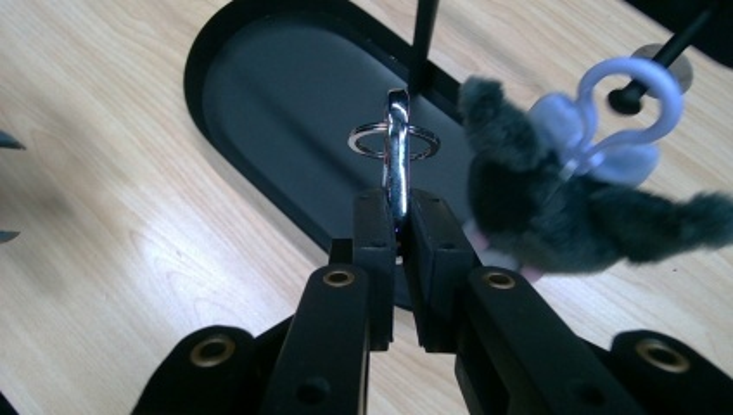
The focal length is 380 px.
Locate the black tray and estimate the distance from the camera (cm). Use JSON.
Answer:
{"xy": [261, 95], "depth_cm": 30.4}

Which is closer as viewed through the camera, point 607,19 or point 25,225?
point 25,225

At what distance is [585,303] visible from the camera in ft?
0.867

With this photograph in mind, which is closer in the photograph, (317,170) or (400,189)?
(400,189)

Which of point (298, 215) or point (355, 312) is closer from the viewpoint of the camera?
point (355, 312)

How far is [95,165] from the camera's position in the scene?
300 millimetres

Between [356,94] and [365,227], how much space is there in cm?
23.4

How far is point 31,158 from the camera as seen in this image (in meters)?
0.303

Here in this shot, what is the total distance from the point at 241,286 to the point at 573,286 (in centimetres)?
24.0

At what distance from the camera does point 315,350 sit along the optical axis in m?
0.056

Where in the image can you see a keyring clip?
(395, 151)

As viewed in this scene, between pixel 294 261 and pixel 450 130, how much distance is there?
0.155 metres

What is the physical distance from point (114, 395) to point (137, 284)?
0.252 ft

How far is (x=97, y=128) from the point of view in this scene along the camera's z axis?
1.006 ft

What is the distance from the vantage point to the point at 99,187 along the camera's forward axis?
29.6cm

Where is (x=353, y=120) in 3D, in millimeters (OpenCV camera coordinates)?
(-10, -69, 297)

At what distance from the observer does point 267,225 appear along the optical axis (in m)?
0.284

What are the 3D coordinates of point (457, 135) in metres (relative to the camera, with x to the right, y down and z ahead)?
(0.070, -0.055, 0.290)

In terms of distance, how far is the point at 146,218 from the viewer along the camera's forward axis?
0.948ft
